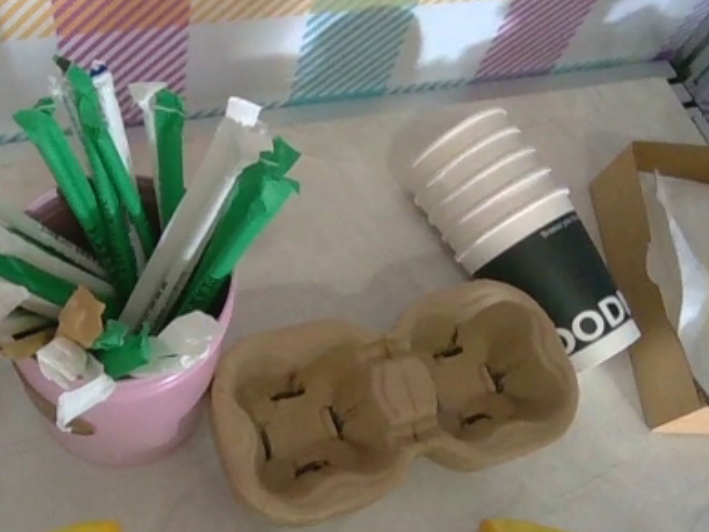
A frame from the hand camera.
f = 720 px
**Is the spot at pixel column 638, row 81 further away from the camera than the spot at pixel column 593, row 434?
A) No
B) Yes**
B)

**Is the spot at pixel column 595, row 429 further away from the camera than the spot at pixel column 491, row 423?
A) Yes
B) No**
A)

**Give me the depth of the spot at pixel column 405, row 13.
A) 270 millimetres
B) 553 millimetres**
B)

